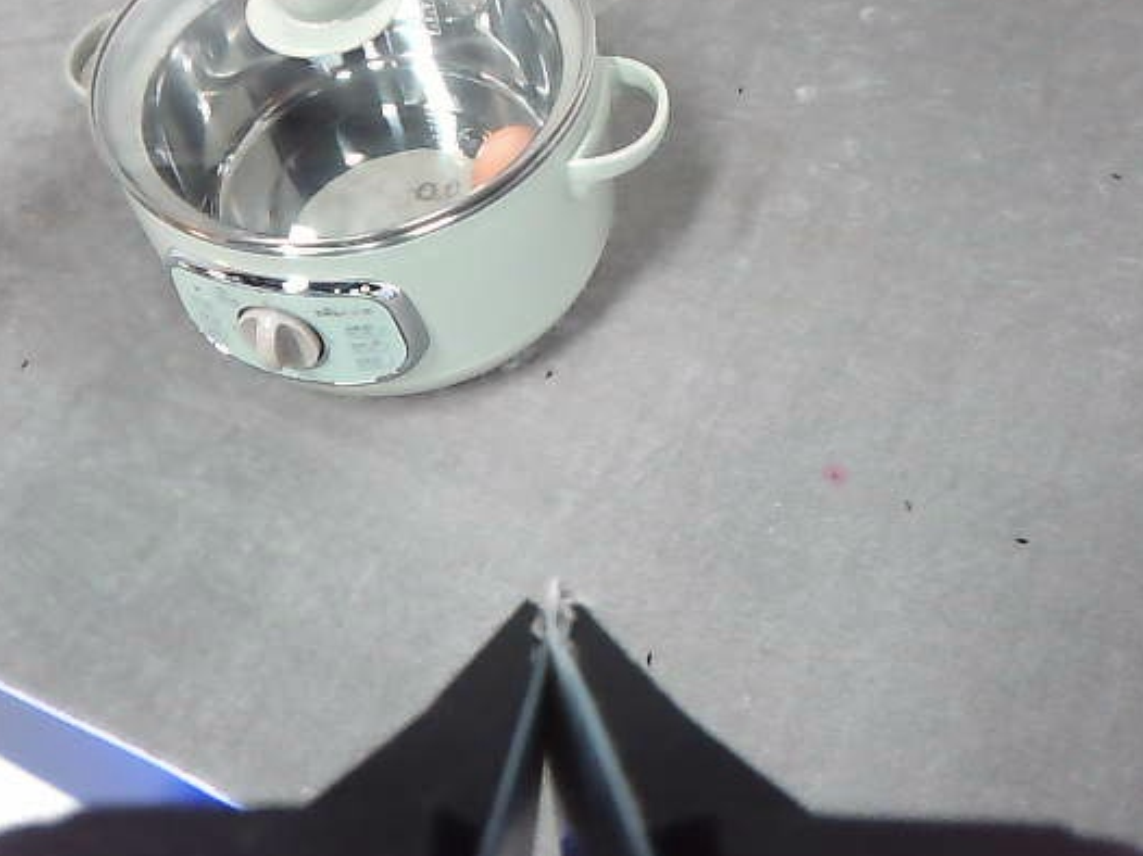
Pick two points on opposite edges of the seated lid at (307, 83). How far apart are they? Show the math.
Real size ≈ 23.1 cm
Edge pixels: (94, 83), (585, 83)
Size in pixels = 585 − 94 = 491 px
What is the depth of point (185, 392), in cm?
53.7
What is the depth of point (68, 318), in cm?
56.7
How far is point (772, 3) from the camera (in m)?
0.65
